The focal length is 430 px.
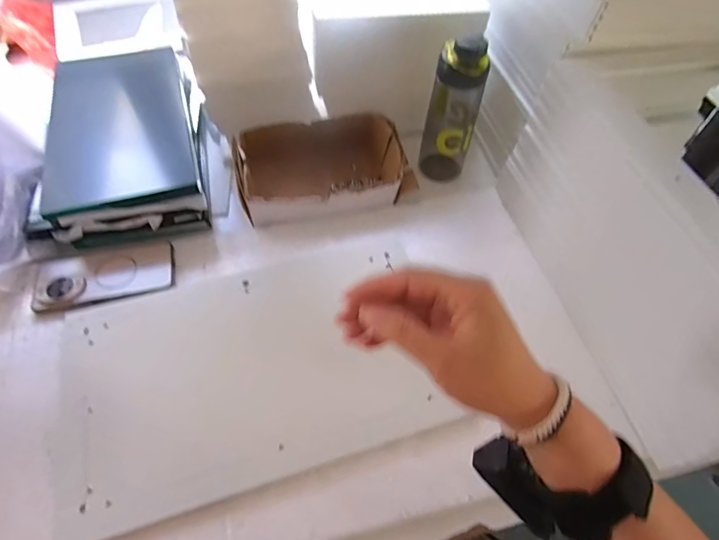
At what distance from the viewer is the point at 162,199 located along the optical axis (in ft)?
1.900

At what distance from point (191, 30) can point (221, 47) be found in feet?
0.144

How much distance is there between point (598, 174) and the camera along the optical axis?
0.498 m

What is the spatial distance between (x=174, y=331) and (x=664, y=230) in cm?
53.9

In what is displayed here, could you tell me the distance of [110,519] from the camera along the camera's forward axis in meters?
0.406

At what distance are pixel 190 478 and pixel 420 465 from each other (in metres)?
0.233

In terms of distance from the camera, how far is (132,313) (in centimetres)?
53.2

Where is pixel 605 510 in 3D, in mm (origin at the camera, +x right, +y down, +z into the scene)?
(141, 138, 249)

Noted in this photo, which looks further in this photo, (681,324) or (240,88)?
(240,88)

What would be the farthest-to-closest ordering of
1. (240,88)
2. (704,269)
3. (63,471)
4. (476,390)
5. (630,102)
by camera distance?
1. (240,88)
2. (630,102)
3. (63,471)
4. (704,269)
5. (476,390)

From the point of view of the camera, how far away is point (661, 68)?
0.529 metres

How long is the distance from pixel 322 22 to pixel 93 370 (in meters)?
0.541

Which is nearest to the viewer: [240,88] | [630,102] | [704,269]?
[704,269]

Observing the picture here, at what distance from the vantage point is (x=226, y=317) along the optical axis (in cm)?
53.1

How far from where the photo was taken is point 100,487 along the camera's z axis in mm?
421

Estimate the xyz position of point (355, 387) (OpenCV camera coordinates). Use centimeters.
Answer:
(-0.5, 13.1, 48.4)

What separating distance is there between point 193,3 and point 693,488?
191.2 centimetres

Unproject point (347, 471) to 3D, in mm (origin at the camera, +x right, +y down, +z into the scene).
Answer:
(-13, 207, 448)

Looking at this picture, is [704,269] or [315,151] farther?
[315,151]

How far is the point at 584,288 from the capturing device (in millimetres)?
543

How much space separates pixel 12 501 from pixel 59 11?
1.025 m

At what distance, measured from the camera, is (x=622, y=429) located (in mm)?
501

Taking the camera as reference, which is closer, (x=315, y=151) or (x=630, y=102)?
(x=630, y=102)
